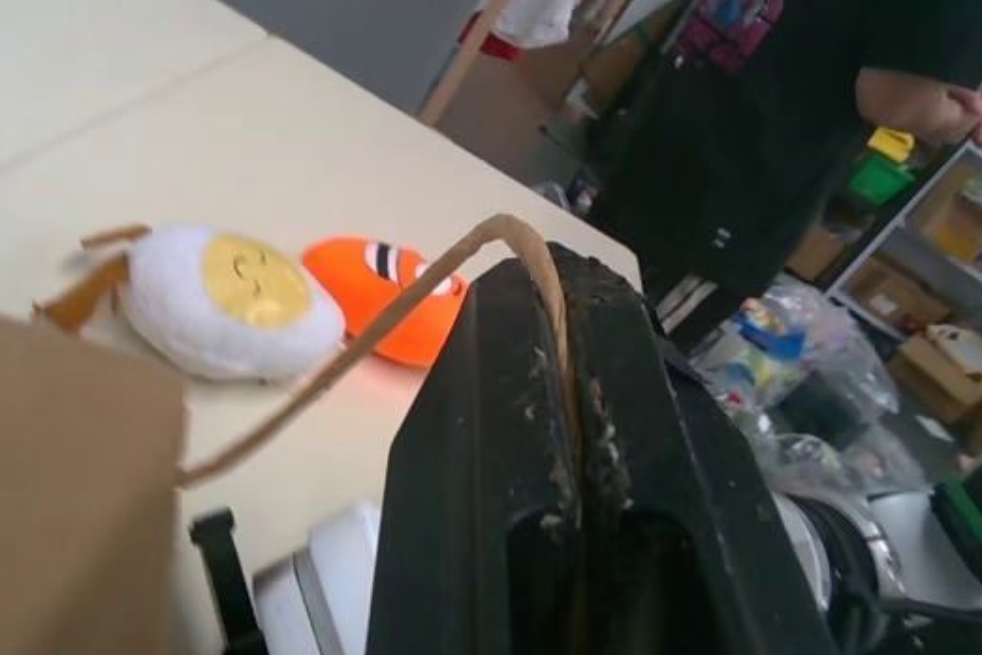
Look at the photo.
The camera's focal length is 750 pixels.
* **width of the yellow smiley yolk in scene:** 1.9 in.
